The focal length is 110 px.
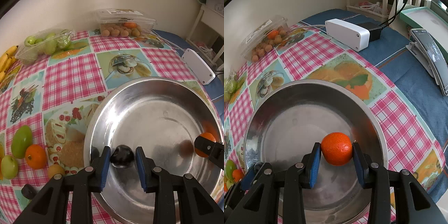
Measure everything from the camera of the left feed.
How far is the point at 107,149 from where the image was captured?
0.110 metres

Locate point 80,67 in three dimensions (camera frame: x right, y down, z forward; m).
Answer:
(-0.068, -0.095, 0.205)

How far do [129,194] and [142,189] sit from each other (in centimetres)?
2.0

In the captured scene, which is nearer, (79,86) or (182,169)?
(182,169)

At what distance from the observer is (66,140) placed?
5.63 inches

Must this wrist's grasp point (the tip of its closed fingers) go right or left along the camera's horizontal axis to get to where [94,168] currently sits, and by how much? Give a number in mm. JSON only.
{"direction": "left", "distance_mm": 27}

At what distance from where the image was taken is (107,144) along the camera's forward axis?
135 mm

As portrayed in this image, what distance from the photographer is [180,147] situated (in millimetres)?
138

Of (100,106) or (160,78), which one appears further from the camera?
(160,78)

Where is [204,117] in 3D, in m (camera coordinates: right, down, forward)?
(0.173, 0.005, 0.143)

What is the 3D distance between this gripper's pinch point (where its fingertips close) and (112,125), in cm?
3.5

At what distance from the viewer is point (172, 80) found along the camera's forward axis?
155 mm

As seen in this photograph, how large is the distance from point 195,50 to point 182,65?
0.841 ft

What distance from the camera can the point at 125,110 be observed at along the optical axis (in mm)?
156

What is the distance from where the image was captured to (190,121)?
0.512ft

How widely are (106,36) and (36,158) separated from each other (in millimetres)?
348

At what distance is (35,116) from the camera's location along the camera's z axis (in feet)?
0.516

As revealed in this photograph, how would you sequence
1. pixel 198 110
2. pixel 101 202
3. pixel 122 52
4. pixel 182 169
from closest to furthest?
1. pixel 101 202
2. pixel 182 169
3. pixel 198 110
4. pixel 122 52

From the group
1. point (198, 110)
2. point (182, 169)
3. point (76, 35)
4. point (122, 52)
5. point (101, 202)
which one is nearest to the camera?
point (101, 202)

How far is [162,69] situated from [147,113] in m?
0.130

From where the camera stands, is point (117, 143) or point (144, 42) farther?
point (144, 42)

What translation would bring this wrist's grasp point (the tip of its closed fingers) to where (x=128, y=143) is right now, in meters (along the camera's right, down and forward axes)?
(0.011, -0.003, 0.016)

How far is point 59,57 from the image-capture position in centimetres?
22.3

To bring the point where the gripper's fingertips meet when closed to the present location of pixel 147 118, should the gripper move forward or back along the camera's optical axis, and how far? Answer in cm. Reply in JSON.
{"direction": "forward", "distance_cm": 3.2}

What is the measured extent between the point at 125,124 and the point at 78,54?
202 mm

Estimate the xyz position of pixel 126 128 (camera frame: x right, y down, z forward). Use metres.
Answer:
(0.021, 0.024, 0.150)

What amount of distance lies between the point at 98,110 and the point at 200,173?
20.3cm
